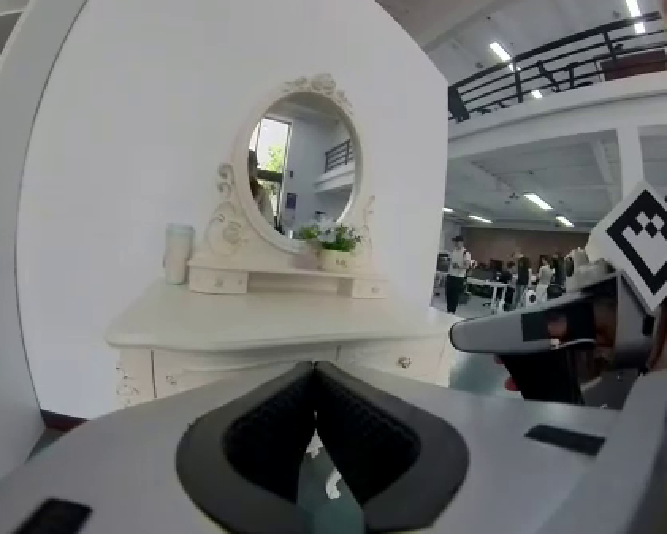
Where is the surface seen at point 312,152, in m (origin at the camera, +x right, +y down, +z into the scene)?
(-0.077, -0.445, 0.865)

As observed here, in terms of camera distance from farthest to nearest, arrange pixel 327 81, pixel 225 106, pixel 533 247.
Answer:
pixel 533 247, pixel 327 81, pixel 225 106

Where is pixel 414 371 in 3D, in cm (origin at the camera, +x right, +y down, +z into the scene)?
(24.1, 31.2, 67.6)

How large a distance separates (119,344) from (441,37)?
557.7cm

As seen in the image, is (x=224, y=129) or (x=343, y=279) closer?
(x=224, y=129)

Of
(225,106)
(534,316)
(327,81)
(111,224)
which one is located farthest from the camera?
(327,81)

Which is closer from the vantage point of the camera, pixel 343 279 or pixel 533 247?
pixel 343 279

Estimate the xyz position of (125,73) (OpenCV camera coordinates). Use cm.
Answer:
(-71.7, -66.5, 49.8)

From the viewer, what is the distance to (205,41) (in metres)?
0.584

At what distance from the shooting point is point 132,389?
354 mm

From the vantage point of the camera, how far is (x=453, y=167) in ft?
11.911

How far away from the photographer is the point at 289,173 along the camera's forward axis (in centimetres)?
83.2

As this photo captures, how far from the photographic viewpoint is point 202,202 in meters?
0.722

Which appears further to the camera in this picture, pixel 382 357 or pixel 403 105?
pixel 403 105

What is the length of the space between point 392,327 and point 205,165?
2.569 feet

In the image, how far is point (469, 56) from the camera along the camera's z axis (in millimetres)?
3666

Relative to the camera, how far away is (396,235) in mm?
1087

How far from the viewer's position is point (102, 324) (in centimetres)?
61.8

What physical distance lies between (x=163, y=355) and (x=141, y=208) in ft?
1.786

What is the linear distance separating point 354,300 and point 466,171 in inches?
158.62

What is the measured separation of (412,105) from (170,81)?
3.610 feet

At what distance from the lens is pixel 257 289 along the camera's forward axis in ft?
2.621

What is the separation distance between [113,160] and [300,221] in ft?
2.295
